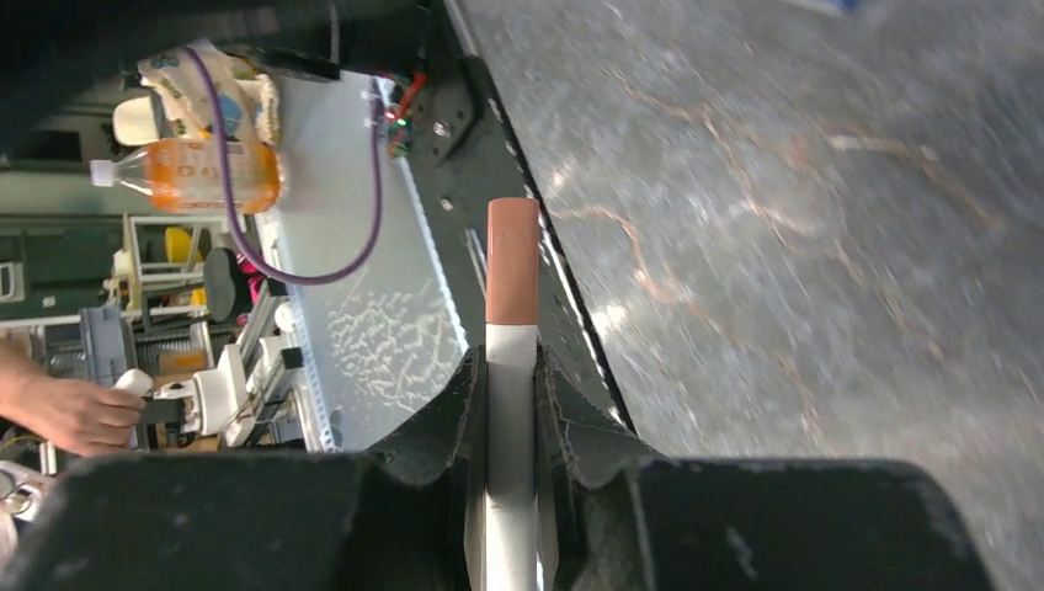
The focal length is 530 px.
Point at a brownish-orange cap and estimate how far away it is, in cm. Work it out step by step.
Pixel: (512, 257)
Opposite edges: (512, 198), (512, 324)
Apparent size = 324 − 198 = 126 px
Physical size ≈ 3.0 cm
Depth = focal length × physical size / apparent size = 530 × 3.0 / 126 = 12.6 cm
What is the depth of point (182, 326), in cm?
327.4
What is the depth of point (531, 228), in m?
0.13
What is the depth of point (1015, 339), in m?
0.16
